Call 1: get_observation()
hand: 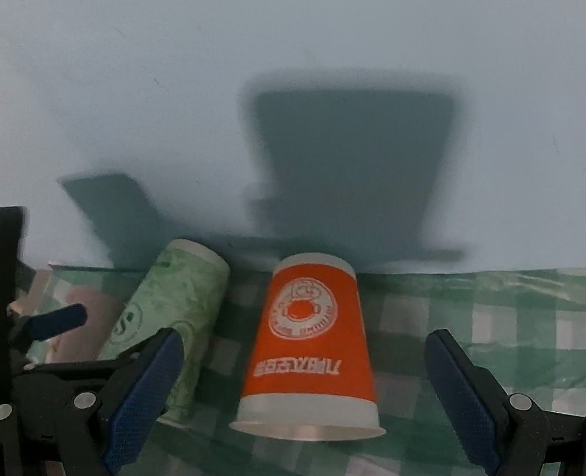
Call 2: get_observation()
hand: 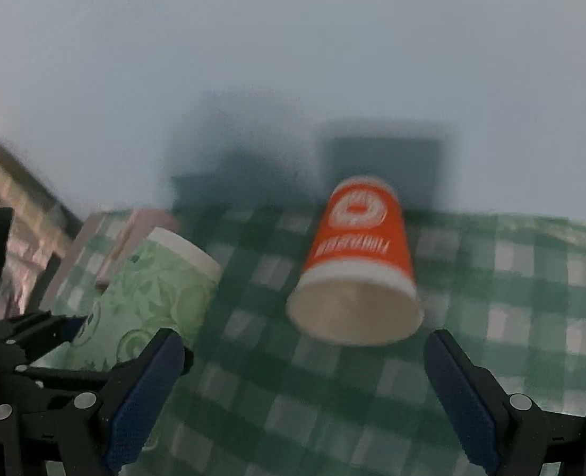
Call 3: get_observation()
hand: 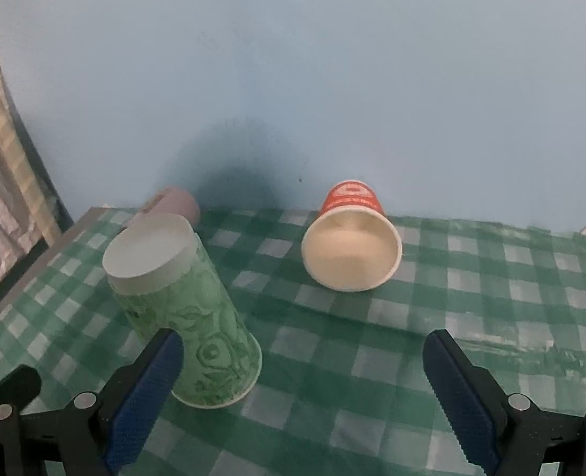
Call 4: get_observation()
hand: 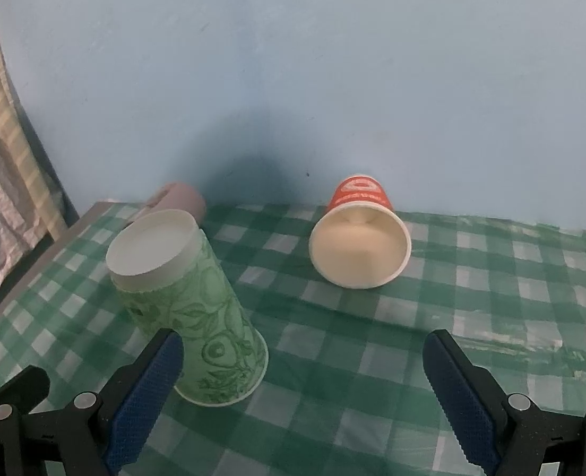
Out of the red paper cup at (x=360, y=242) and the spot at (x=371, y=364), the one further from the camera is the red paper cup at (x=360, y=242).
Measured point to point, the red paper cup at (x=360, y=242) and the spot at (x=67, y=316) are 13.6 in apart.
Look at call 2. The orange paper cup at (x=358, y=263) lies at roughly 7.2 in from the camera.
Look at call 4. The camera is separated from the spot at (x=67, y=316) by 12.4 in.
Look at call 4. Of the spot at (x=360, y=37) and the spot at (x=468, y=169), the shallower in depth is the spot at (x=360, y=37).
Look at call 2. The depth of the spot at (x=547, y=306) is 7.6 in.
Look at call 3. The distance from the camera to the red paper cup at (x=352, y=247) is 13.0 in.
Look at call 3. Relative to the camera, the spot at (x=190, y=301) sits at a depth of 6.9 in.
